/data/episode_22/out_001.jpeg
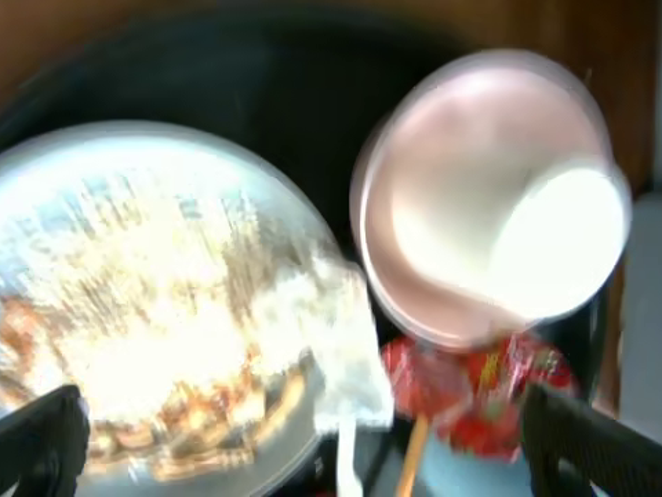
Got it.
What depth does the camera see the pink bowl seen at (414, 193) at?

18.9 centimeters

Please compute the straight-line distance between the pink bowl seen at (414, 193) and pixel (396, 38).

7.9 centimeters

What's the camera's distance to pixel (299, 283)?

22.1 centimeters

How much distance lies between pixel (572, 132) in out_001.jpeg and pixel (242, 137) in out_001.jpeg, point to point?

14.7 centimeters

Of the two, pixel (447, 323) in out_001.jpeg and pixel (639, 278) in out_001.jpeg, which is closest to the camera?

pixel (447, 323) in out_001.jpeg

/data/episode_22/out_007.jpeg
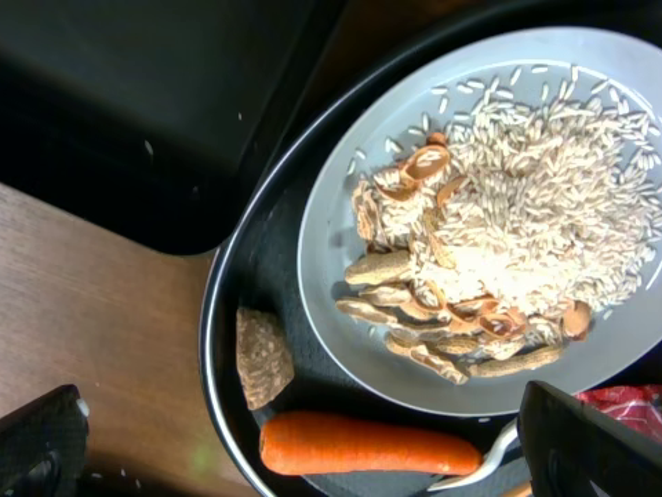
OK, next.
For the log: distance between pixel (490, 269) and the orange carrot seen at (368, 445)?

12.2 centimeters

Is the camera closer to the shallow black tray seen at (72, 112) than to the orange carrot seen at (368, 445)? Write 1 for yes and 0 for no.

1

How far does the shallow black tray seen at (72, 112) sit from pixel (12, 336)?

13.7 centimeters

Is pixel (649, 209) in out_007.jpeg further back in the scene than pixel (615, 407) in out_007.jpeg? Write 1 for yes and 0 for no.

0

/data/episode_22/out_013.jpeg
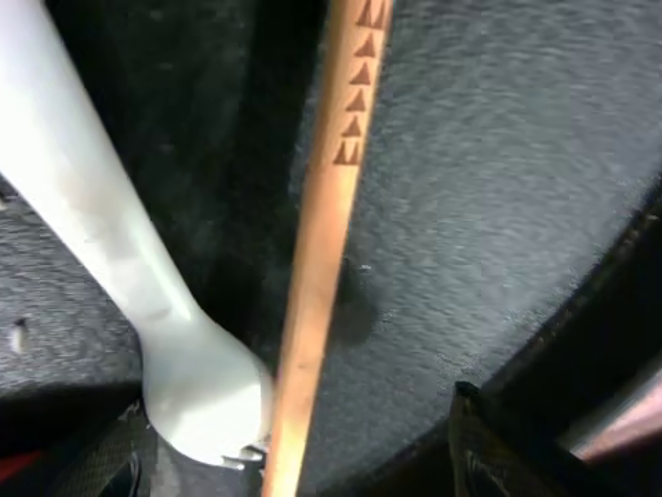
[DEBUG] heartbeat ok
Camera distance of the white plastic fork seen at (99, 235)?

6.8 centimeters

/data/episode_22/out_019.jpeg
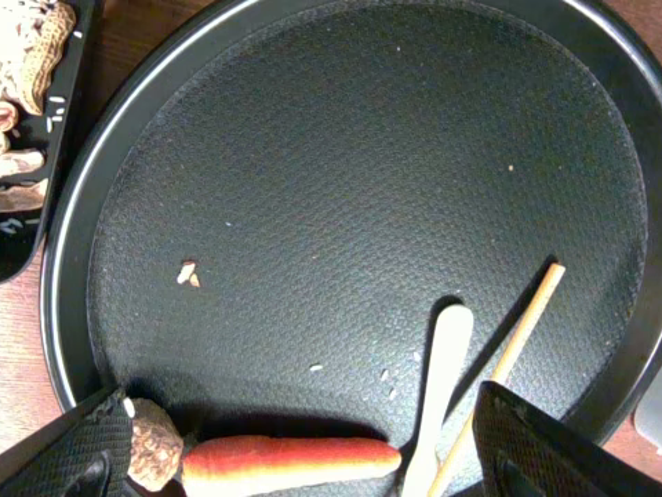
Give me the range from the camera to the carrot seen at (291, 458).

25.0 centimeters

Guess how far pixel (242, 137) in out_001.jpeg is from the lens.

20.3 centimeters

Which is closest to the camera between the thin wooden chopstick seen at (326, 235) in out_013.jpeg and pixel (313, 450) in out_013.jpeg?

the thin wooden chopstick seen at (326, 235) in out_013.jpeg

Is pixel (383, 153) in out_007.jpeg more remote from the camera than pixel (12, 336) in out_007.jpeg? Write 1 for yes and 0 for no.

0

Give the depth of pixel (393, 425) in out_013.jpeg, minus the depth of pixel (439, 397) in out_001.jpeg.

-9.5 centimeters

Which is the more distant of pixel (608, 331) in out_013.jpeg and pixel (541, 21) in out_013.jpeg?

pixel (608, 331) in out_013.jpeg

